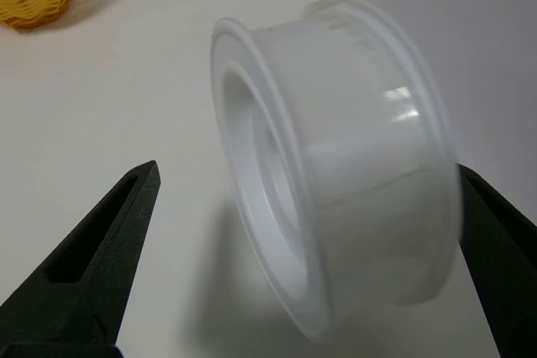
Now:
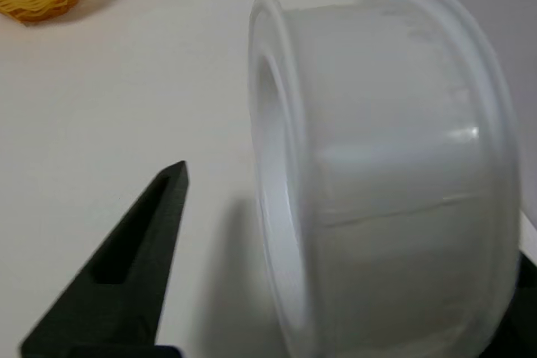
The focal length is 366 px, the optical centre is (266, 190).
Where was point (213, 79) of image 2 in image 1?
[199, 80]
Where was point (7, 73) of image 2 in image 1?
[3, 78]
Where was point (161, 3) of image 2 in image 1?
[148, 7]
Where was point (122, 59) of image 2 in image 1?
[112, 62]
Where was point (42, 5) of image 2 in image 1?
[35, 13]
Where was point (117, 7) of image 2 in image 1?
[106, 12]
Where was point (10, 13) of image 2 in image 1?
[5, 21]
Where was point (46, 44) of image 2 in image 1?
[39, 49]
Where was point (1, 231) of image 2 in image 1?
[6, 224]
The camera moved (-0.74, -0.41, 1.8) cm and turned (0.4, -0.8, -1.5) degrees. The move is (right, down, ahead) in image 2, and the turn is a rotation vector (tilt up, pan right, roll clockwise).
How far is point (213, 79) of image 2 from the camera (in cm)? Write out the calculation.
Same point in image 1: (199, 80)
Lens distortion: small
With the camera's turn undone = (199, 80) rotated by (-0.4, 0.8, 1.5) degrees = (207, 81)
Parallax in x = 207 - 213 = -6 px, too small to triangulate
Depth by eye ≈ 26.8 cm
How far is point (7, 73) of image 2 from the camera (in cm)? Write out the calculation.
Same point in image 1: (3, 78)
Lens distortion: small
With the camera's turn undone = (3, 78) rotated by (-0.4, 0.8, 1.5) degrees = (14, 75)
Parallax in x = 14 - 7 = 7 px, too small to triangulate
Depth by eye ≈ 24.8 cm
